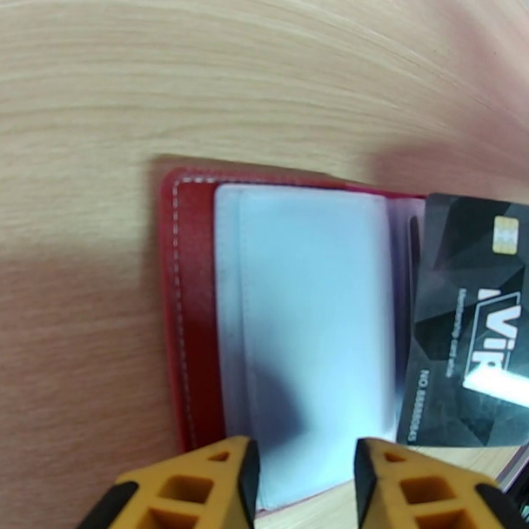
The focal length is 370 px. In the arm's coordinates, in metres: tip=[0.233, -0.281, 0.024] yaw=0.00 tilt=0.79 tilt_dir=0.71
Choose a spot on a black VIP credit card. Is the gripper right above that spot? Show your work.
Black VIP credit card: at (493, 257)
Spot straight below the gripper: (288, 440)
Gap right in the picture ≈ 0.055 m
Gap up in the picture ≈ 0.053 m
Picture right, in the arm's axes = (cos(yaw), sin(yaw)) = (cos(0.00), sin(0.00)) = (1.000, 0.000)
Picture up, in the arm's axes = (-sin(yaw), cos(yaw)) = (0.000, 1.000)
Move = gap right × picture right + gap up × picture up = 0.055 × (1.000, 0.000) + 0.053 × (0.000, 1.000) = (0.055, 0.053) m
New position = tip + move = (0.233, -0.281) + (0.055, 0.053) = (0.288, -0.228) m
Length of the move = √(0.055² + 0.053²) = 0.076 m
Lined up (within 0.02 m)? 0.076 ≥ 0.02, so no
